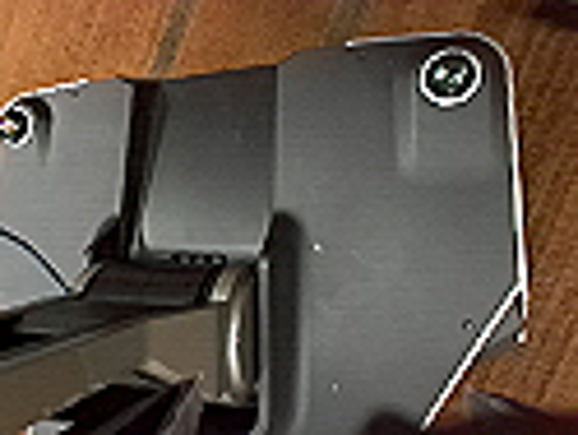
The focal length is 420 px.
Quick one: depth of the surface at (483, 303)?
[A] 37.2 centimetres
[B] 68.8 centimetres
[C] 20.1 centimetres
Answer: A
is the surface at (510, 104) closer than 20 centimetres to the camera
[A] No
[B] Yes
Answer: A
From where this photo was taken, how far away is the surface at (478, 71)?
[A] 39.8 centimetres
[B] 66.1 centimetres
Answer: A
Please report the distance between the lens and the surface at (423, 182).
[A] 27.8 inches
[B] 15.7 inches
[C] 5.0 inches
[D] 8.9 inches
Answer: B
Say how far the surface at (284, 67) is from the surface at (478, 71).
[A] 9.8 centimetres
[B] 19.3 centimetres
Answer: B
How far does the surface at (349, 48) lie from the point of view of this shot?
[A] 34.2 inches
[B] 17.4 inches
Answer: B
